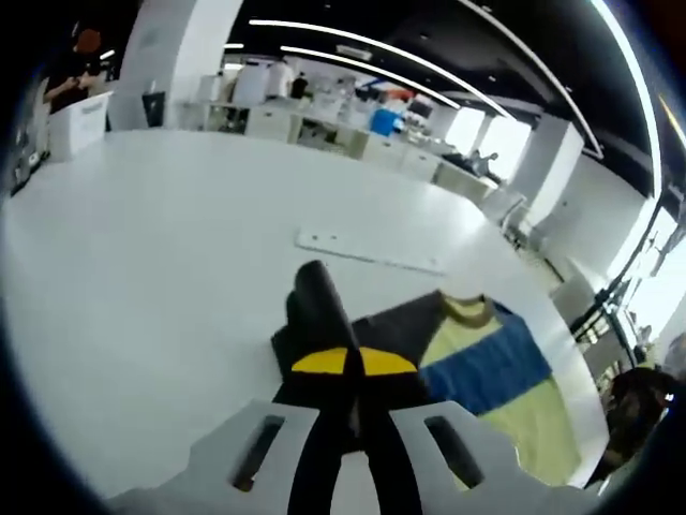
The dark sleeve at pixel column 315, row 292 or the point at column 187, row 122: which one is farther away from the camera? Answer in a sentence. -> Depth comparison of the dark sleeve at pixel column 315, row 292 and the point at column 187, row 122: the farther is the point at column 187, row 122.
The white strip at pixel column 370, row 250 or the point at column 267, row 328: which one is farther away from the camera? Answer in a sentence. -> Depth comparison of the white strip at pixel column 370, row 250 and the point at column 267, row 328: the farther is the white strip at pixel column 370, row 250.
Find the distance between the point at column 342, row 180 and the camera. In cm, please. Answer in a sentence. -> The camera is separated from the point at column 342, row 180 by 60.4 cm.
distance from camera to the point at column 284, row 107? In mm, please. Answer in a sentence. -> The camera is separated from the point at column 284, row 107 by 1787 mm.
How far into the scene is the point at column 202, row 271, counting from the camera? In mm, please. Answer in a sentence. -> Along the camera's viewing axis, the point at column 202, row 271 is 236 mm out.
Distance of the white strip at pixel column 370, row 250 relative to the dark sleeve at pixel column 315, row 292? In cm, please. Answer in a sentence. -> A string stretched from the dark sleeve at pixel column 315, row 292 to the white strip at pixel column 370, row 250 would measure 26.2 cm.
